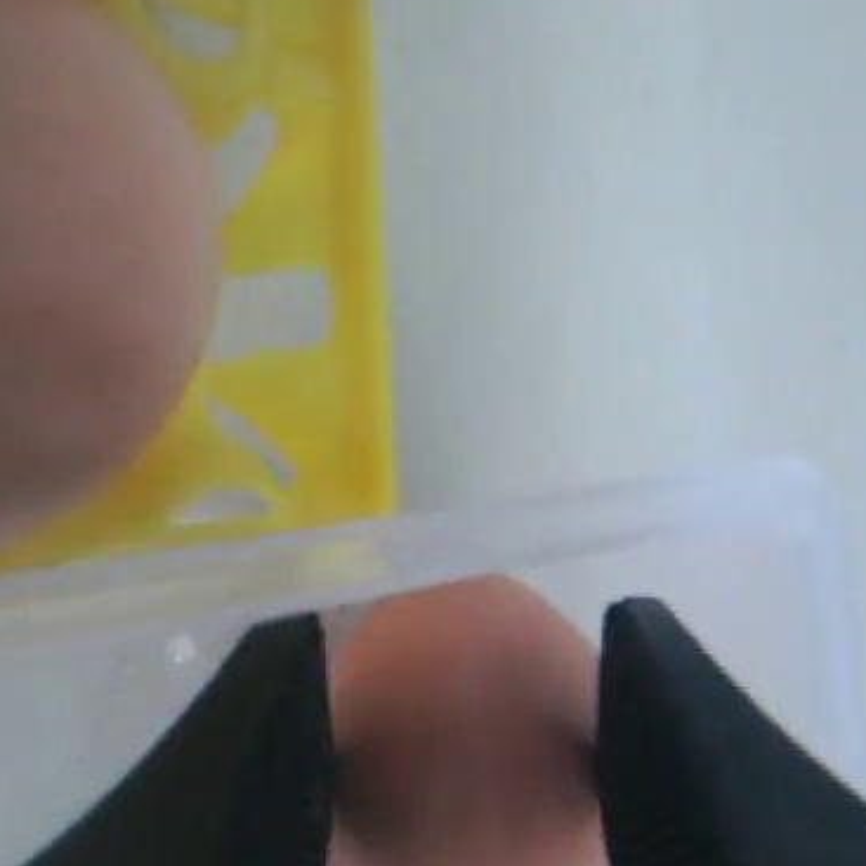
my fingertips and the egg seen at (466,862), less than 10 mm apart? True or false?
false

